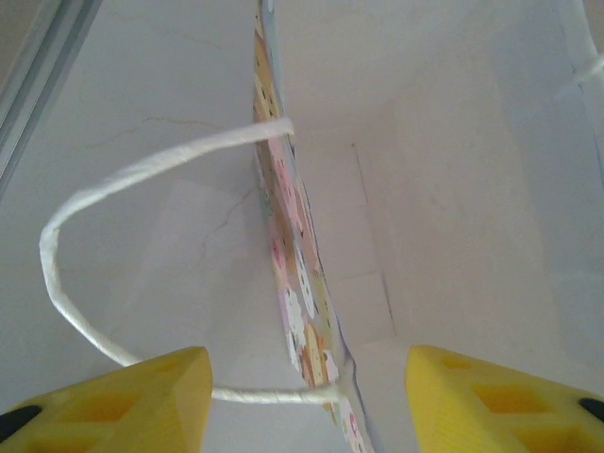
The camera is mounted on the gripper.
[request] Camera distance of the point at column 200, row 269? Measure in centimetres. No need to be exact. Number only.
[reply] 36
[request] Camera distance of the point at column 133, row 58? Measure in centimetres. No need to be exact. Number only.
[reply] 37
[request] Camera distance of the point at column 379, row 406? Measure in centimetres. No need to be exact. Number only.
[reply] 38
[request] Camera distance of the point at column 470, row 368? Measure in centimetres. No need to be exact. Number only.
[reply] 8
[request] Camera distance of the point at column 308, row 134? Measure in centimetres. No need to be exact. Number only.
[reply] 39
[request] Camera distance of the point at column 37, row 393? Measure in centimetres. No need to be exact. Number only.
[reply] 33
